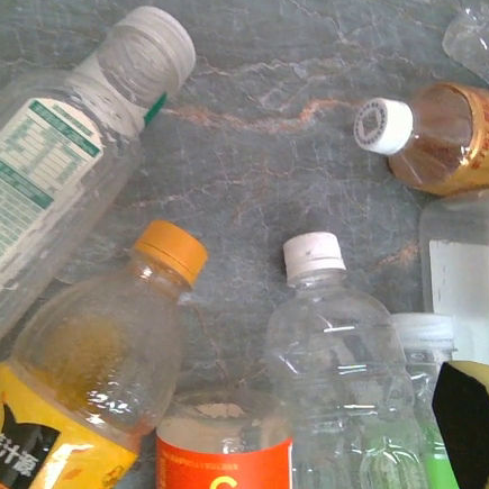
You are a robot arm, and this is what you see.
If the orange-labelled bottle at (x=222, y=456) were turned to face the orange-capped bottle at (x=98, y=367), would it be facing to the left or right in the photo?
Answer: Left
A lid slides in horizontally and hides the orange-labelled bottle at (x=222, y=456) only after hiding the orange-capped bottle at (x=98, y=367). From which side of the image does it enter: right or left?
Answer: Left
